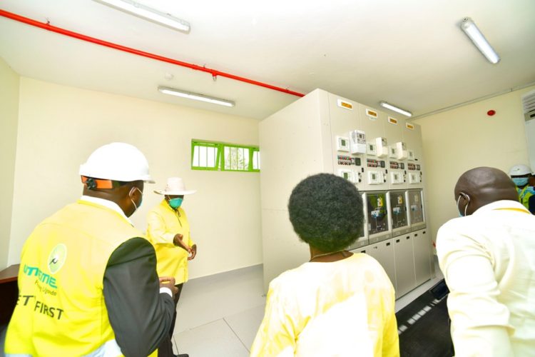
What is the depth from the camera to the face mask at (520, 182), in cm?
280.0
